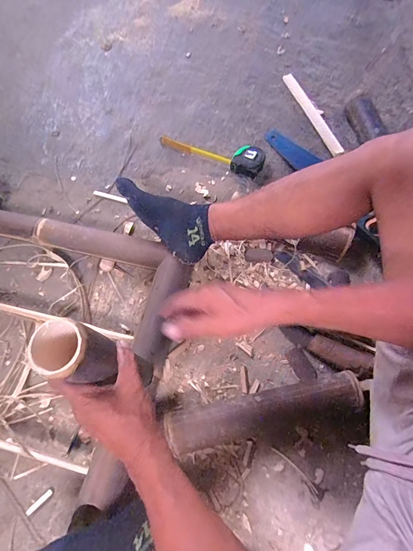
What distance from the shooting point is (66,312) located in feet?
2.260

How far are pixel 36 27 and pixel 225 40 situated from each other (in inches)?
25.53

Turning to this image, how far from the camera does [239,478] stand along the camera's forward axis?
0.574 m

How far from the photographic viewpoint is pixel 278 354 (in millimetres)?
651

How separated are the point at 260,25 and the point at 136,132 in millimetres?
586

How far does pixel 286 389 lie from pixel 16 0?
1.537 m

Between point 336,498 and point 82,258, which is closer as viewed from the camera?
point 336,498

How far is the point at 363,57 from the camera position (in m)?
0.990

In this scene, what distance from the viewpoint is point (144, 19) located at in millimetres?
1067

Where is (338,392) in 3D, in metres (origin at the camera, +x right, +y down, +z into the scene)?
(0.232, 0.205, 0.558)

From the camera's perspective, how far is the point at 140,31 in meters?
1.045

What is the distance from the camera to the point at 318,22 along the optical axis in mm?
1060

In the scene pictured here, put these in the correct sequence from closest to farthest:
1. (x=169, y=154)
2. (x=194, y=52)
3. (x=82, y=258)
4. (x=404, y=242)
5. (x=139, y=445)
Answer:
(x=139, y=445)
(x=404, y=242)
(x=82, y=258)
(x=169, y=154)
(x=194, y=52)

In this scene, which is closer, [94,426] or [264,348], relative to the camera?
[94,426]

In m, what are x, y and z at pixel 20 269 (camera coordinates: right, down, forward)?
(-0.432, -0.014, 0.740)

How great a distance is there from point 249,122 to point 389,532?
90.7 cm

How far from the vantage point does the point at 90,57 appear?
39.46 inches

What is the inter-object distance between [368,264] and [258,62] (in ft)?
2.414

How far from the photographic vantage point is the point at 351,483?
56.3 centimetres

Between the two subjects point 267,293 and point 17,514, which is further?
point 17,514

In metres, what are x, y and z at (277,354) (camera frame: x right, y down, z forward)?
(0.146, 0.162, 0.651)

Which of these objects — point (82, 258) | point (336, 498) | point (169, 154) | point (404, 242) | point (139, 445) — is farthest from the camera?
point (169, 154)

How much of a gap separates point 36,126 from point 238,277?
29.21 inches
